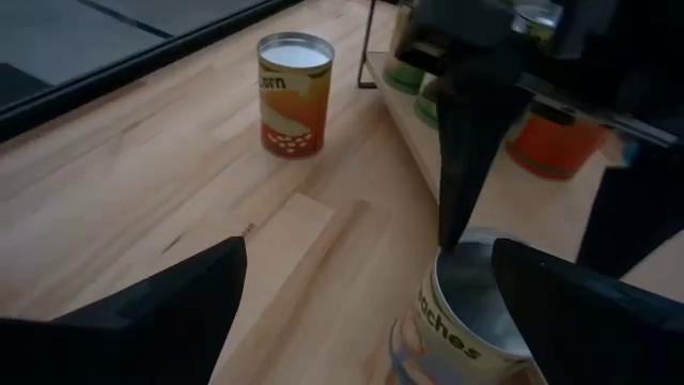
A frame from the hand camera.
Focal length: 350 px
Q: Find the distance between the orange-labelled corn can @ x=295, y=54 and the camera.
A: Around 29.9 centimetres
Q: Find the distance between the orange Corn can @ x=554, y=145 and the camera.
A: Around 29.1 centimetres
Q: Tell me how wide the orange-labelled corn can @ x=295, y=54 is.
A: Around 6.1 centimetres
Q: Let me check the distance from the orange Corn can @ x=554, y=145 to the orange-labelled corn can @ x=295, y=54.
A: Around 23.5 centimetres
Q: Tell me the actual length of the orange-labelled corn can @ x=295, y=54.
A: Around 11.6 centimetres
